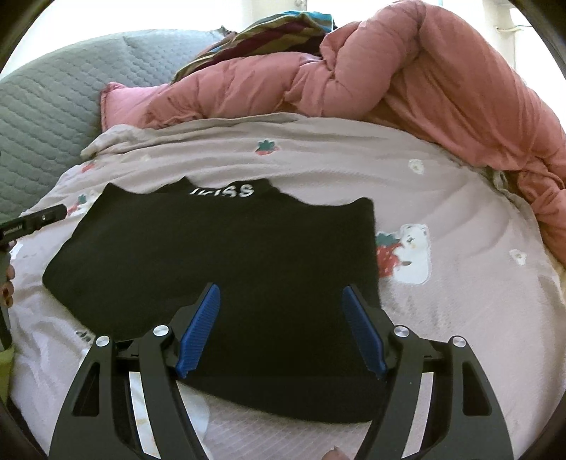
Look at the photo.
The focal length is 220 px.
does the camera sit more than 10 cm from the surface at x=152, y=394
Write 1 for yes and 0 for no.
0
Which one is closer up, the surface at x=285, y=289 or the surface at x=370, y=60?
The surface at x=285, y=289
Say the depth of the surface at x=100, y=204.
Around 26.7 cm
